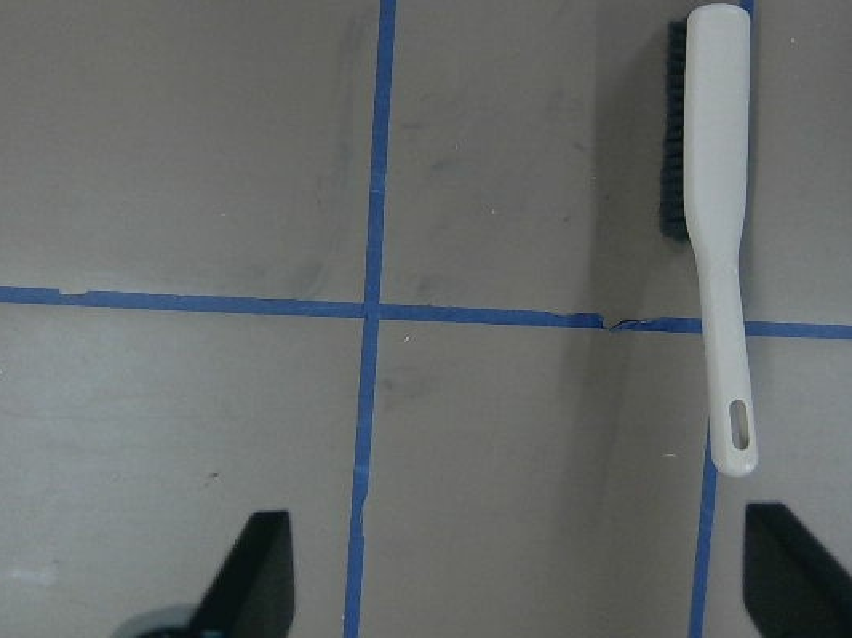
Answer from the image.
For alignment with the brush handle near (716, 98), how should the TCP move across and up or down in its own frame? Give it in centimetres.
13.8 centimetres right and 12.2 centimetres up
what's the forward distance to the brush handle near (716, 98) from the fingertips along the gripper's axis
Give it in centimetres.
29.4 centimetres
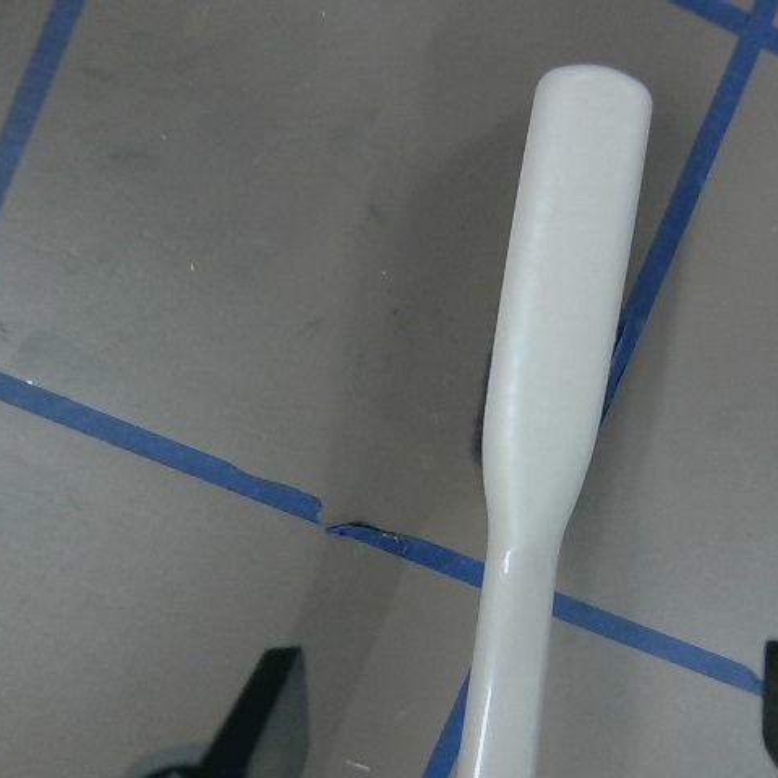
For alignment with the brush handle near (592, 112), how should the TCP move across and up or down in its own frame? Give it in centimetres.
2.4 centimetres right and 13.7 centimetres up
what's the forward distance to the brush handle near (592, 112) from the fingertips along the gripper's axis
Give it in centimetres.
9.2 centimetres
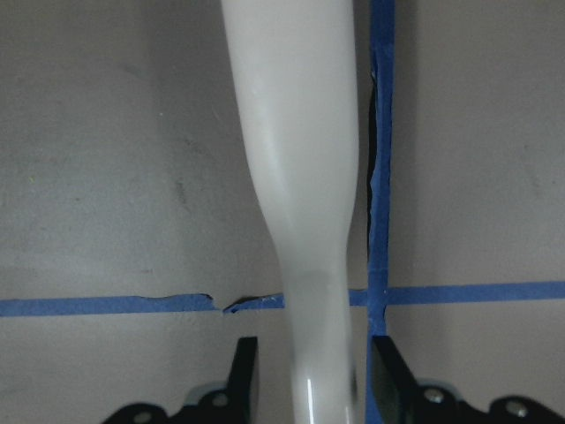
For alignment with the brush handle, how should the TCP move across and up or down in its own frame? Give it in centimetres.
0.9 centimetres left and 11.1 centimetres up
